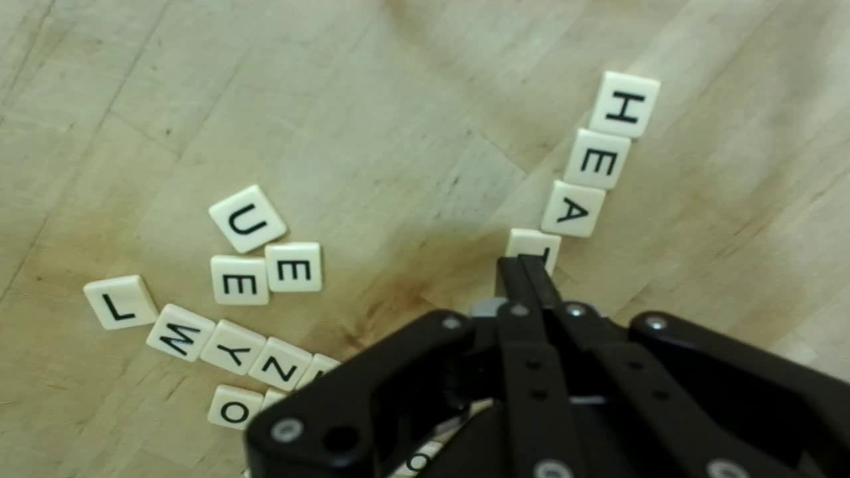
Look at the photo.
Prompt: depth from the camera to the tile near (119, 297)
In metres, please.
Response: 0.171

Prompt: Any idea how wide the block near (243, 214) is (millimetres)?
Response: 19

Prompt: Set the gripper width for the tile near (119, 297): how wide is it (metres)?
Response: 0.020

